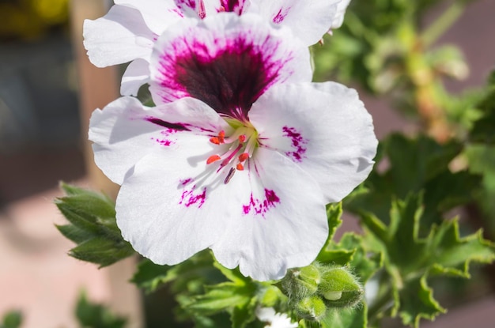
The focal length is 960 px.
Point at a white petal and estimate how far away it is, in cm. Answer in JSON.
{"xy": [226, 62], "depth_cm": 16.7}
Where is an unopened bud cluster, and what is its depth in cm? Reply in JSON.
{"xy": [321, 289], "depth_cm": 18.0}
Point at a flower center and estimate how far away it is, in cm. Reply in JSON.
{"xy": [234, 148], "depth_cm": 18.1}
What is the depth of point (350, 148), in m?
0.16
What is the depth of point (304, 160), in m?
0.17
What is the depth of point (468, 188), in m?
0.25
